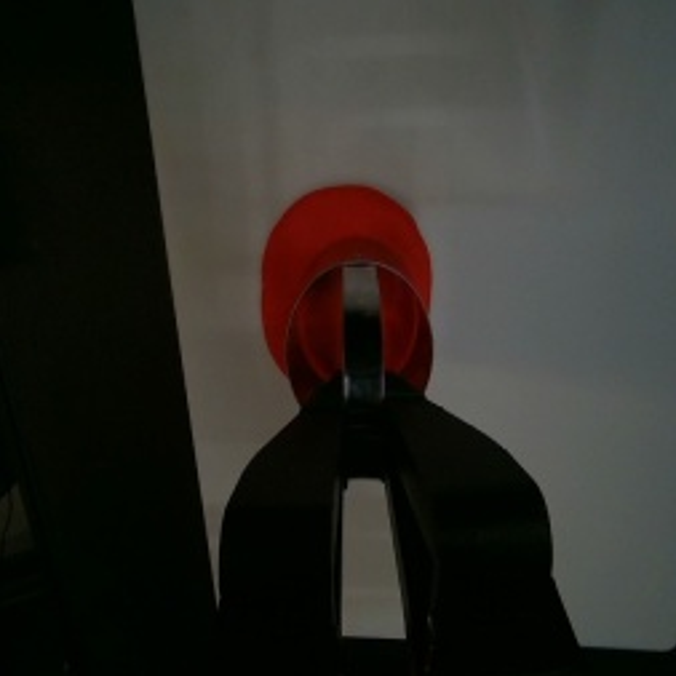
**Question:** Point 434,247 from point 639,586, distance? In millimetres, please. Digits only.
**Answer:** 203

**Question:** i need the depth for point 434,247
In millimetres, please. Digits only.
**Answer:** 204

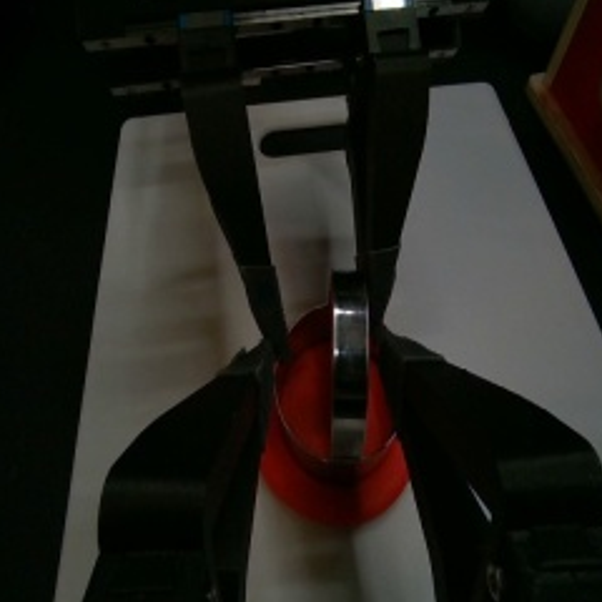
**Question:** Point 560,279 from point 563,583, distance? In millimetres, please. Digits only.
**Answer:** 201

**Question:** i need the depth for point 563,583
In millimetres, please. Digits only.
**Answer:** 64

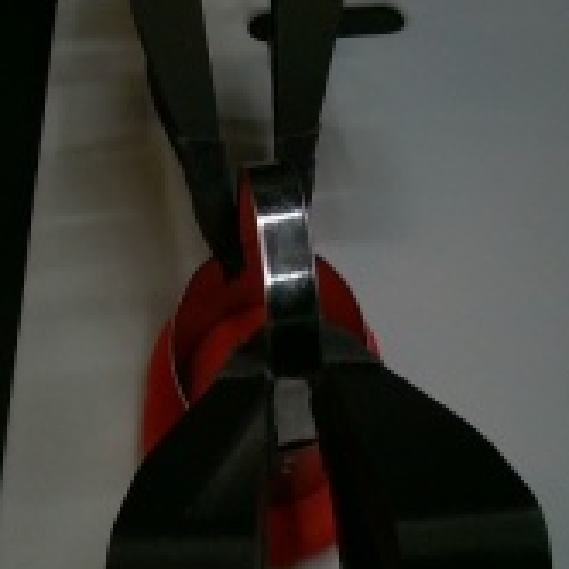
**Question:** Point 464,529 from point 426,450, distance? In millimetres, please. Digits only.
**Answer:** 17

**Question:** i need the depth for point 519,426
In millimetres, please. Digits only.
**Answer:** 183

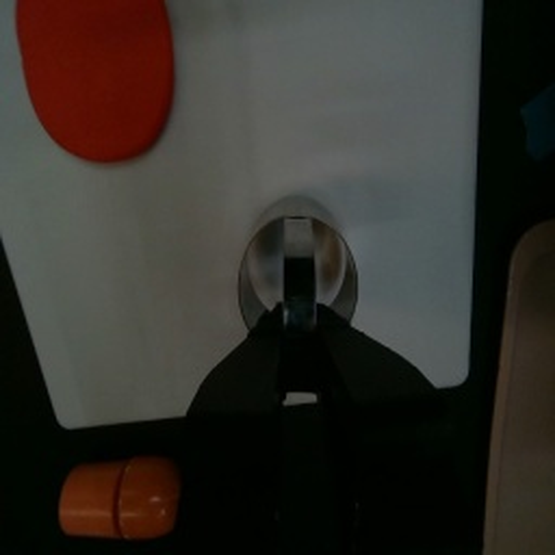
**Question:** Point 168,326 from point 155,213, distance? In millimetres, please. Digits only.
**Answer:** 58

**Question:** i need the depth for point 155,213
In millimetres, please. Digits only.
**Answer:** 214

